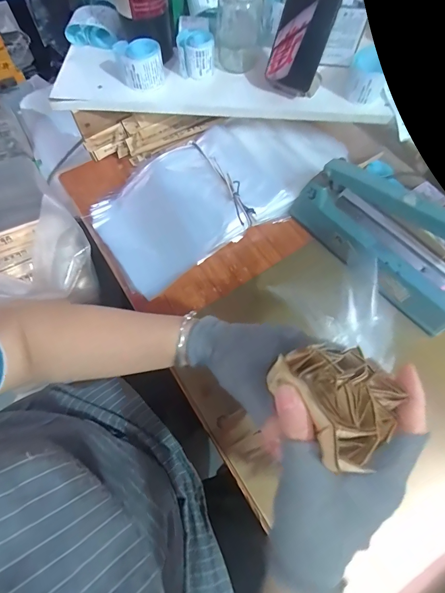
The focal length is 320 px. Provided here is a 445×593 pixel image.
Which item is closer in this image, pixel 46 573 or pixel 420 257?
pixel 46 573

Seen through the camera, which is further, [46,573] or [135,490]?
[135,490]

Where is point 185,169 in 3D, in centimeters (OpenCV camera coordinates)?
(-6.2, -21.6, 53.1)

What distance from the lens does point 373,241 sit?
478 millimetres

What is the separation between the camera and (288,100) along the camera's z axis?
523mm

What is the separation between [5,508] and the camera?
0.189 meters

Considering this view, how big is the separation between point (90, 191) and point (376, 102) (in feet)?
1.713

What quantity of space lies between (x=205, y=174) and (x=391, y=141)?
1.052 feet

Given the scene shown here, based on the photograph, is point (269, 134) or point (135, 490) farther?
point (269, 134)

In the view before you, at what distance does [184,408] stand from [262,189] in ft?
1.226

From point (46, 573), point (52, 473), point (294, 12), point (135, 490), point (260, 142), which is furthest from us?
point (260, 142)

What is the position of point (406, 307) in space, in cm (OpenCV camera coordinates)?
(28.1, 1.6, 48.6)

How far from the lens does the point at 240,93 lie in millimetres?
526

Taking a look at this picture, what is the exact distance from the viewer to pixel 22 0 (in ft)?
3.488

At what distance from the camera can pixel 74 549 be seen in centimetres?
21.0

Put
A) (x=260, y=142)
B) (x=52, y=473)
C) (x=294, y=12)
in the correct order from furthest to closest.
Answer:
1. (x=260, y=142)
2. (x=294, y=12)
3. (x=52, y=473)

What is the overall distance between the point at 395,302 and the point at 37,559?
1.644ft

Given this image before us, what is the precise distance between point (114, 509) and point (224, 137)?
54.9 centimetres

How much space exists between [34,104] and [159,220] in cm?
76.5

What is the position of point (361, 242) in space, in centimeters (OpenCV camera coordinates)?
(21.5, -8.5, 48.7)

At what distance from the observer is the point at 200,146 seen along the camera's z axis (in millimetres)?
562

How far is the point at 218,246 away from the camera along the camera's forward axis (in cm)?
52.0

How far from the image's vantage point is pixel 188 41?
497 mm
